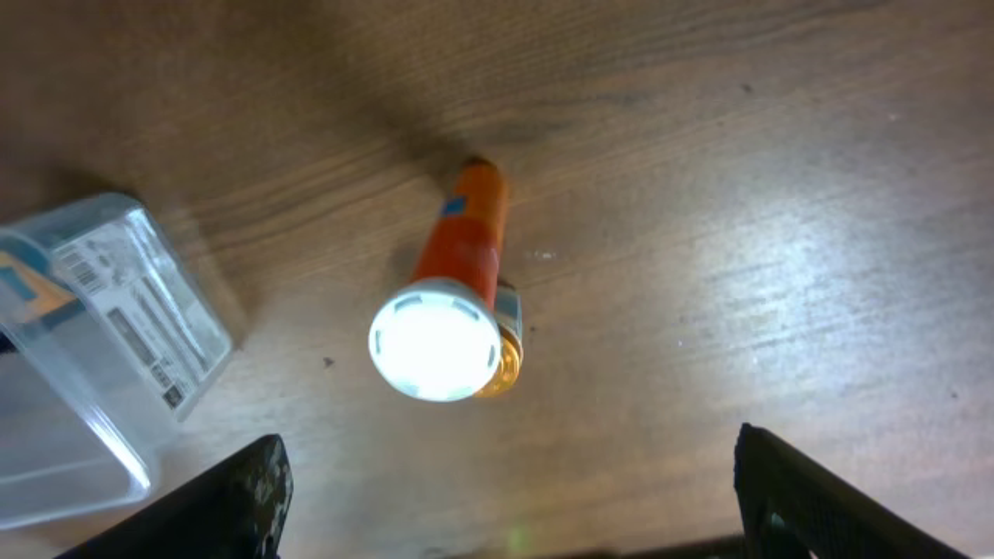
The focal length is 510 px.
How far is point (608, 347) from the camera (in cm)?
28.7
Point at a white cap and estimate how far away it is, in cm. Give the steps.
Position in the image: (432, 331)
Opposite edges: (392, 298), (481, 387)
Size in pixels = sqrt((481 - 392)**2 + (387 - 298)**2) = 126 px
Physical size ~ 3.3 cm
Depth = focal length * physical size / size in pixels = 510 * 3.3 / 126 = 13.4 cm
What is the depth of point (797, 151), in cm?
23.0
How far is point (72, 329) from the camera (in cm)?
20.0
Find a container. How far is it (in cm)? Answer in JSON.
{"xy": [115, 340], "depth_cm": 21.9}
